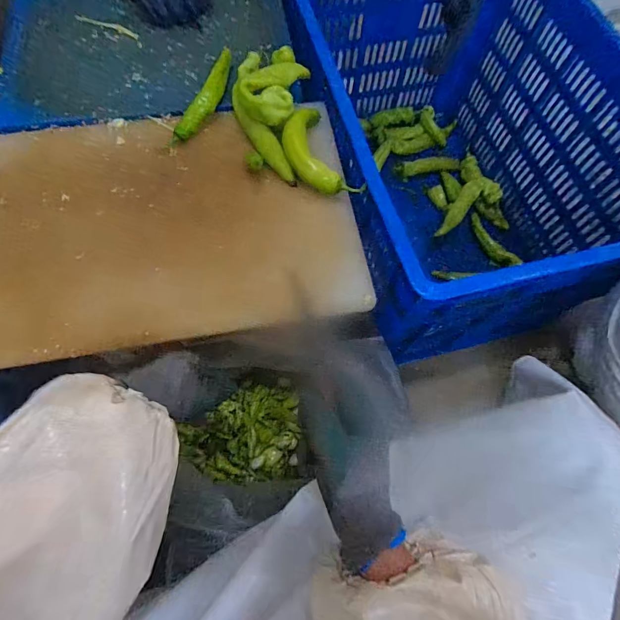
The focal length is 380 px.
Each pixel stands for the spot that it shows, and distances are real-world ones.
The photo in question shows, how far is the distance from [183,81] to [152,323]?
1.270 feet

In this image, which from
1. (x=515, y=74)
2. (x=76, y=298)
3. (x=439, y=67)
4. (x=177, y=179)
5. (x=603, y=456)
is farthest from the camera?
(x=439, y=67)

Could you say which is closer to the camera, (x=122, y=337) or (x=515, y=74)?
(x=122, y=337)

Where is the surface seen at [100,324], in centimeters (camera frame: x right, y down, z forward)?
(-27.6, 1.9, 49.9)

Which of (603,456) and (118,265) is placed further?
(118,265)

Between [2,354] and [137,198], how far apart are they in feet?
0.840

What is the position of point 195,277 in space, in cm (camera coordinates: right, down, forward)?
(-16.0, -4.6, 53.2)

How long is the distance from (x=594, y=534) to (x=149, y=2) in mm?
889

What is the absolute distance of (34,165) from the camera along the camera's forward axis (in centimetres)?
53.5

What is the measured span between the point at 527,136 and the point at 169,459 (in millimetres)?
883

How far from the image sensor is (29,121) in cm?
55.9

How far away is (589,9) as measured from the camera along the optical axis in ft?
2.042

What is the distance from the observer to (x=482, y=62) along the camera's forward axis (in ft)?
2.820

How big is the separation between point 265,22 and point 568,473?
781 millimetres

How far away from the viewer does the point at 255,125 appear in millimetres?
531

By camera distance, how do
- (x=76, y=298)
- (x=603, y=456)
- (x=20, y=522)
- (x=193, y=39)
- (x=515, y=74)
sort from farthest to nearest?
(x=515, y=74)
(x=193, y=39)
(x=76, y=298)
(x=603, y=456)
(x=20, y=522)

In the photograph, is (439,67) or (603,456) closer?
(603,456)

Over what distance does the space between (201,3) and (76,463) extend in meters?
0.753

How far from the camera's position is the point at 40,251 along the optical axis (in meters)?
0.483

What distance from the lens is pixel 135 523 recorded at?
27.6cm

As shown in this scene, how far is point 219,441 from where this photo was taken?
0.661 meters

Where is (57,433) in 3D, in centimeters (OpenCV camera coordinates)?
(-17.4, 8.5, 26.1)

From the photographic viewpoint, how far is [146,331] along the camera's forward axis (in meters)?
0.520
